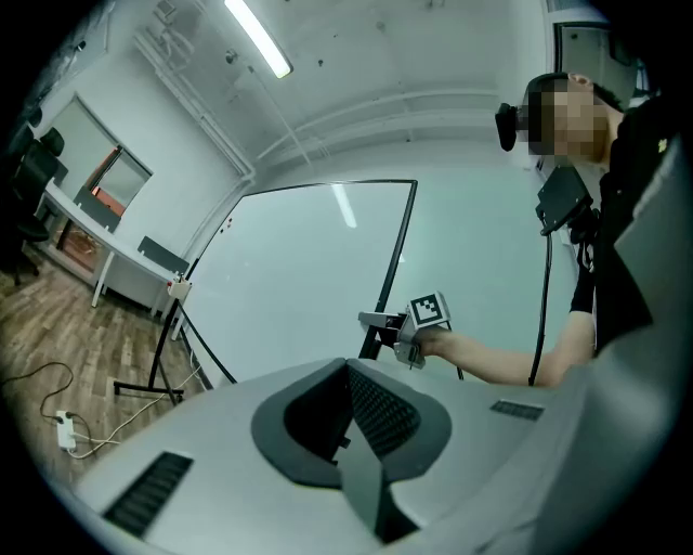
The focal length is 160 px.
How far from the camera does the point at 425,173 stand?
1135 millimetres

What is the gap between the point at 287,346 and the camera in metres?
0.43

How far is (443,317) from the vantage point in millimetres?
276

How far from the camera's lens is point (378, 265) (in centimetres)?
44.1

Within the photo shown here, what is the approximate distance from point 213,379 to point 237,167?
297.7 cm

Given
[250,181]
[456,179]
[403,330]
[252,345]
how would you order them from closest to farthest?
[403,330], [252,345], [456,179], [250,181]

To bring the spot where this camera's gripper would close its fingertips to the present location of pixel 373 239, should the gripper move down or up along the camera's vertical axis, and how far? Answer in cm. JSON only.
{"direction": "up", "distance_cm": 16.4}

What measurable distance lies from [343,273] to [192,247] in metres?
2.70

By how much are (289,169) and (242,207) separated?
2.16 metres

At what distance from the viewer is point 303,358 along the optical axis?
0.40m

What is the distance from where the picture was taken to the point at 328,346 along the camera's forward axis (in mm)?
391

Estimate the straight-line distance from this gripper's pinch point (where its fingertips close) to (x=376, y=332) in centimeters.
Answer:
28.0

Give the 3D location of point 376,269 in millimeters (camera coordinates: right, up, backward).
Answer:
(85, 17, -438)

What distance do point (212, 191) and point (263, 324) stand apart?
2.75 metres

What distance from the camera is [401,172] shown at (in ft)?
4.41

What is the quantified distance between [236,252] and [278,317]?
0.47 metres

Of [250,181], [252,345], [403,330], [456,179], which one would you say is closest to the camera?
[403,330]

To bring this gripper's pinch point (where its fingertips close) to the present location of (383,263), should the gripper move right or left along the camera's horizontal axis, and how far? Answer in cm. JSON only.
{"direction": "right", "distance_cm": 9.8}

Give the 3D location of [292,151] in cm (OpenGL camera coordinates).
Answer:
(-81.7, 196.5, -216.7)

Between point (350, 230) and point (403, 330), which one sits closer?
point (403, 330)

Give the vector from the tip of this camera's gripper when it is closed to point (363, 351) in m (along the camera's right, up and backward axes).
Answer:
(0.035, -0.122, -0.246)

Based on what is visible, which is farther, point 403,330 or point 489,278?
point 489,278

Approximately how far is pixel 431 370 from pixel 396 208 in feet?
1.94

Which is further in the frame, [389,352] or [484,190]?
[484,190]

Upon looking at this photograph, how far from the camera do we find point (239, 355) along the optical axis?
46.4 centimetres

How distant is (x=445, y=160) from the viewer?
1.21 metres

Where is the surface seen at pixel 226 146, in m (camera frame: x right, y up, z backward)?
(-1.829, 2.000, -1.823)
